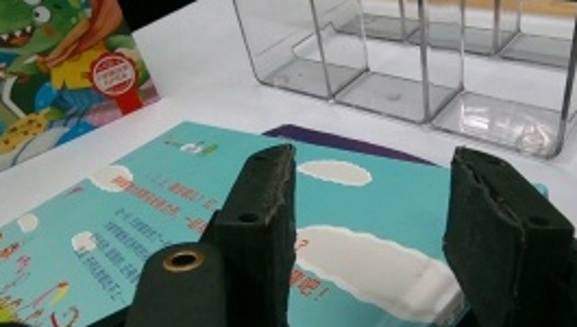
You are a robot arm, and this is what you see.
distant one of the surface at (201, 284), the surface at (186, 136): the surface at (186, 136)
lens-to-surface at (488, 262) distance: 8.3 centimeters
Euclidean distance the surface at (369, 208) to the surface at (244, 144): 10.8 centimeters
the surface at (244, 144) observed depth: 28.3 centimeters
